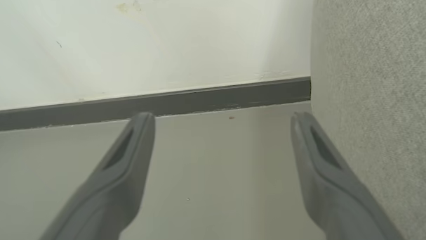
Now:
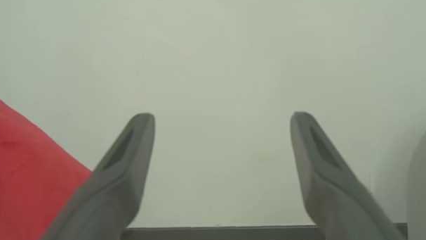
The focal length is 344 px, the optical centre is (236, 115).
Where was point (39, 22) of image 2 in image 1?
out of view
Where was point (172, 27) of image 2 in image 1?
out of view
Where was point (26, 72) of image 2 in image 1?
out of view
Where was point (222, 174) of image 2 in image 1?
[61, 26]
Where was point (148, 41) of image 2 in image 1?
out of view
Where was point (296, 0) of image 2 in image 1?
out of view
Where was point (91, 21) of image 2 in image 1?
out of view
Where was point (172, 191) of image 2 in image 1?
out of view
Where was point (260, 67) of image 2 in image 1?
out of view
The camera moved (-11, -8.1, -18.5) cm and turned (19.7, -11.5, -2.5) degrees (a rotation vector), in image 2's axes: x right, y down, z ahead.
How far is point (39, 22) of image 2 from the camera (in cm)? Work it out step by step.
Same point in image 1: out of view, so can't triangulate
Depth ≈ 65.3 cm
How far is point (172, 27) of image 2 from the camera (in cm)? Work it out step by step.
Same point in image 1: out of view, so can't triangulate
Depth ≈ 58.7 cm
